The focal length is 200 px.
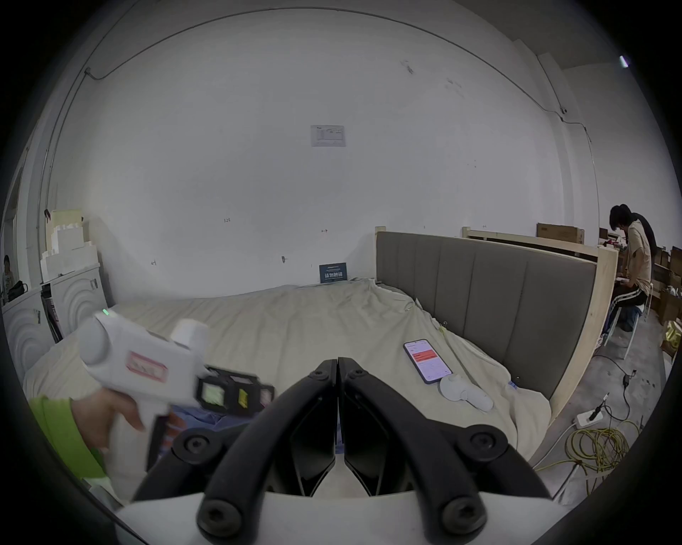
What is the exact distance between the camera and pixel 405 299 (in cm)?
80.2

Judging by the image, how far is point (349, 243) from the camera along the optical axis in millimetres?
1295

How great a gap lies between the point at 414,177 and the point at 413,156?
0.170 metres

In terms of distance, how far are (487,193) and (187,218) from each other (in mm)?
2412

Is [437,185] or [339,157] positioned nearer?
[339,157]

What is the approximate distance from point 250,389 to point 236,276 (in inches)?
45.10

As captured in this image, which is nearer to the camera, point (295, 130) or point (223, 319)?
point (223, 319)

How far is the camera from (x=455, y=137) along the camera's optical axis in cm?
128.7

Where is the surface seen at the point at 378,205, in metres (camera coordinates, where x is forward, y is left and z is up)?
(1.283, -0.247, 0.447)

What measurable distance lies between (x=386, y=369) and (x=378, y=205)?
3.540 ft

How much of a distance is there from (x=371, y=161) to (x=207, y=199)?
1092 millimetres

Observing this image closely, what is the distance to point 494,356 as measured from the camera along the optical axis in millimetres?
380

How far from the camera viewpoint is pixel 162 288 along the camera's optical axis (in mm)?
1052

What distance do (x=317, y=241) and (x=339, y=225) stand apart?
6.68 inches

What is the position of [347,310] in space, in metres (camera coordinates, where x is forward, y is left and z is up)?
(0.821, -0.027, -0.153)

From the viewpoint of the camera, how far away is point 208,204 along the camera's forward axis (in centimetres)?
103.8

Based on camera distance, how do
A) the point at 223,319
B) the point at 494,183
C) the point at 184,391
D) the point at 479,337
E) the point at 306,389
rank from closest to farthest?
the point at 306,389 < the point at 184,391 < the point at 479,337 < the point at 223,319 < the point at 494,183

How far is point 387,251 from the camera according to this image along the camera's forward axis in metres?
1.060

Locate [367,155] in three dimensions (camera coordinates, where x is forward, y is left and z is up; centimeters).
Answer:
(119.3, -17.7, 78.5)

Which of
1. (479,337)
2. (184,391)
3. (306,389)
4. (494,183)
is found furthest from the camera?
(494,183)

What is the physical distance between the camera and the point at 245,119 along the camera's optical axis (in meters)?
0.960

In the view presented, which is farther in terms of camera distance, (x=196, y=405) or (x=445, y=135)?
(x=445, y=135)

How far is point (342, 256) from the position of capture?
1.302m
